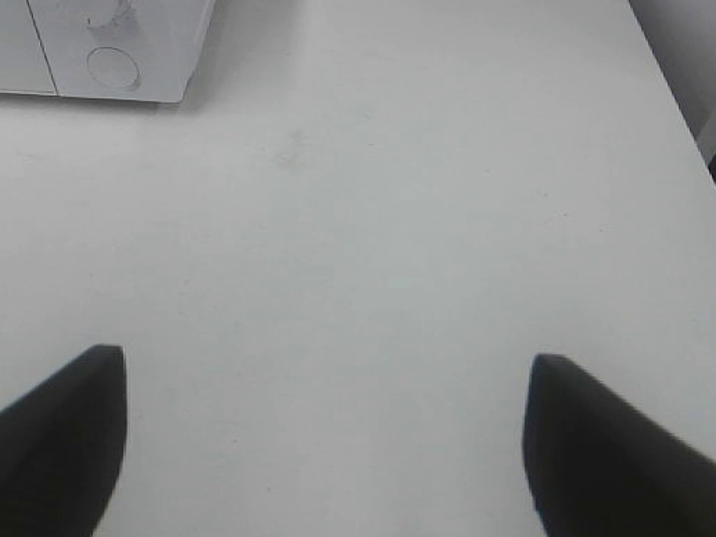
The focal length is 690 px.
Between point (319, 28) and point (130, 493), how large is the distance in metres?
0.42

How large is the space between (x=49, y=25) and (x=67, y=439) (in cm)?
44.5

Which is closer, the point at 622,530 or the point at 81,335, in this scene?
the point at 622,530

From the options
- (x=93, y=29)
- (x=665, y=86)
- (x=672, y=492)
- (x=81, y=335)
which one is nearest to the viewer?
(x=672, y=492)

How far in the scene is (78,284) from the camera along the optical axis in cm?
42.4

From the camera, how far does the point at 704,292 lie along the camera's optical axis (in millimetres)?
448

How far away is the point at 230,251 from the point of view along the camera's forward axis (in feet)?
1.46

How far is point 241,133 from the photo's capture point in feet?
1.69

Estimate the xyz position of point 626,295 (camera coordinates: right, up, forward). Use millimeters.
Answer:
(167, -16, 443)

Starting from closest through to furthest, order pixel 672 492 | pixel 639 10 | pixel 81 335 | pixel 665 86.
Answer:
1. pixel 672 492
2. pixel 81 335
3. pixel 665 86
4. pixel 639 10

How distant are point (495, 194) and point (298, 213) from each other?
140 millimetres

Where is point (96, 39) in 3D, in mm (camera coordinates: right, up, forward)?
(-180, 158, 463)

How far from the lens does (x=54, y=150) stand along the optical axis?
0.49m

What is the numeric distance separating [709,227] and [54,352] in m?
0.43

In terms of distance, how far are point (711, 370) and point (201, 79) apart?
1.363 feet

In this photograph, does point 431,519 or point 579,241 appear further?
point 579,241

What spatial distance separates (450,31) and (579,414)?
1.846ft

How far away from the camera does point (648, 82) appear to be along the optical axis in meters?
0.58

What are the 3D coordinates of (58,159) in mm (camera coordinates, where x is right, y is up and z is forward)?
(-215, 78, 488)

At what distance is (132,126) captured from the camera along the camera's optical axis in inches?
20.23

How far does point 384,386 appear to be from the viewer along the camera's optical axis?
0.39 m

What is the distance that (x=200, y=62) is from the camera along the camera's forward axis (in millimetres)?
564

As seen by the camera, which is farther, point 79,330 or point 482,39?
point 482,39
